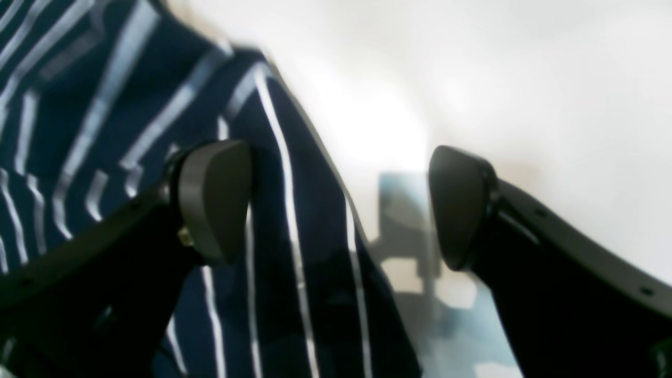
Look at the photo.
depth of the spot at column 32, row 316 = 43 mm
estimated depth of the spot at column 481, row 146 = 120 mm
the spot at column 274, row 126 camera distance = 135 mm
the spot at column 406, row 118 camera depth = 124 mm
viewer distance to the spot at column 430, row 285 = 130 mm
